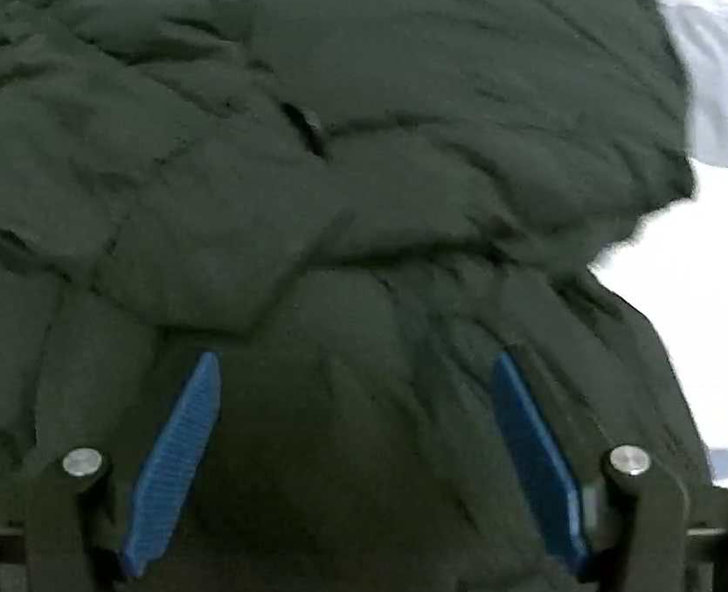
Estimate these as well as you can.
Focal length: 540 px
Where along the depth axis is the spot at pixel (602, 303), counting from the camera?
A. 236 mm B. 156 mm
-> A
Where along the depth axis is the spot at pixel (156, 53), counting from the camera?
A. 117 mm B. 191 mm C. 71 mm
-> B
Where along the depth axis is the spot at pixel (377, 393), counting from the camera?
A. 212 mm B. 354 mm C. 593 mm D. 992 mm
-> A
